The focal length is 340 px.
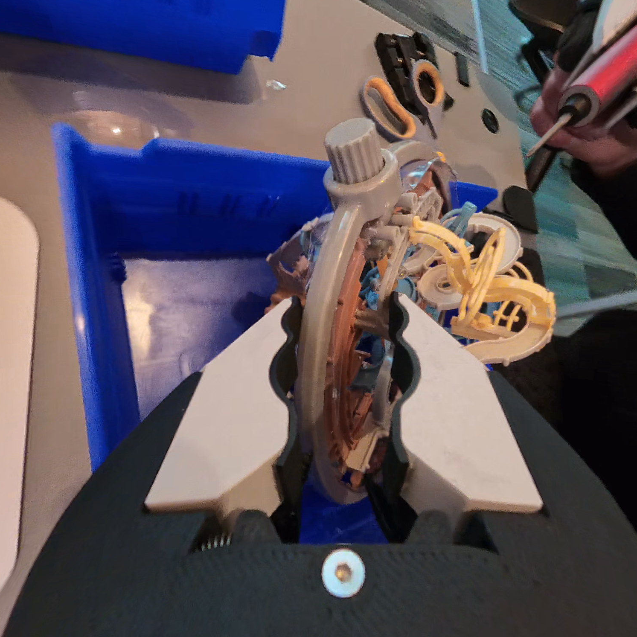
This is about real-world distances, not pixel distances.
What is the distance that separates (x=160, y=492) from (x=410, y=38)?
0.50m

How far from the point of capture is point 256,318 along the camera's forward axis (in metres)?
0.27

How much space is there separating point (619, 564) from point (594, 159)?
38.0cm

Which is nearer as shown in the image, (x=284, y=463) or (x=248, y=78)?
(x=284, y=463)

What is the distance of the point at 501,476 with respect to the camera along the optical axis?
0.06 m

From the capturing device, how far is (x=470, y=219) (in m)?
0.19

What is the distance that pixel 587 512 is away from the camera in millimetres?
55

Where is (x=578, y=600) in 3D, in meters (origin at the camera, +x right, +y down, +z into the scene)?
(0.038, 0.041, 0.044)

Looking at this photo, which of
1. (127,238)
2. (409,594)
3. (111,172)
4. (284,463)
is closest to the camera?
(409,594)

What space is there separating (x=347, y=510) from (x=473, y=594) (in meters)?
0.18

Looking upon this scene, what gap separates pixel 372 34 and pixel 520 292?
0.39m

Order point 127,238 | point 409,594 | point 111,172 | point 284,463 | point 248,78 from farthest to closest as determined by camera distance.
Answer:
1. point 248,78
2. point 127,238
3. point 111,172
4. point 284,463
5. point 409,594

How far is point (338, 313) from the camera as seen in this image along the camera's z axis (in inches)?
5.33

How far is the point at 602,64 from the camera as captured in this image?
157mm

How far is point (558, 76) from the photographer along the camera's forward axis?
0.25 m

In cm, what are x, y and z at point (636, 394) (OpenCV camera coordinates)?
(31.9, 7.7, 31.3)

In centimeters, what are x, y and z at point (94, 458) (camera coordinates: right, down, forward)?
(-7.9, 5.1, 12.7)

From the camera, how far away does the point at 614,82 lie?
6.11 inches

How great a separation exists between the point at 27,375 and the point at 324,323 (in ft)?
0.60

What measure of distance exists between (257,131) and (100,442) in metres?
0.27

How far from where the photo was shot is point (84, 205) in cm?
15.9

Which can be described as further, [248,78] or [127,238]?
[248,78]
